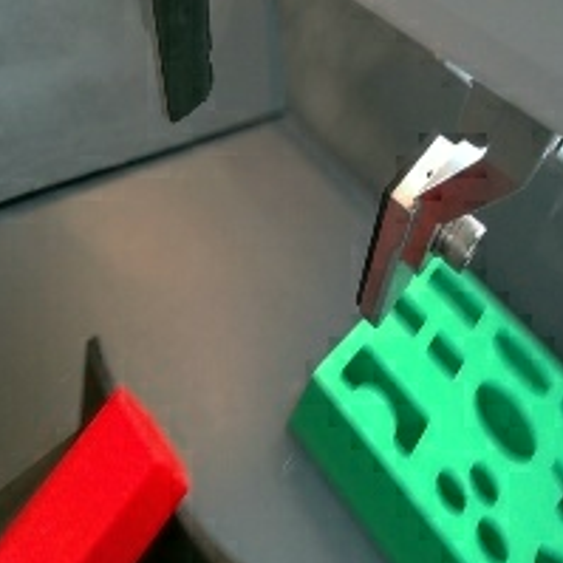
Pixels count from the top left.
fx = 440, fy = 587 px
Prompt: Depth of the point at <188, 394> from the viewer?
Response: It's 12.7 inches away.

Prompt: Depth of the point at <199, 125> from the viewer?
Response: It's 19.6 inches away.

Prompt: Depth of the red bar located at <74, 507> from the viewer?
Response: It's 6.9 inches away.

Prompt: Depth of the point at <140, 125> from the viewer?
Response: It's 17.2 inches away.

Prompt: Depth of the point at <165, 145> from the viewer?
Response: It's 18.2 inches away.

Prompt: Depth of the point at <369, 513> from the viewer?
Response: It's 12.4 inches away.

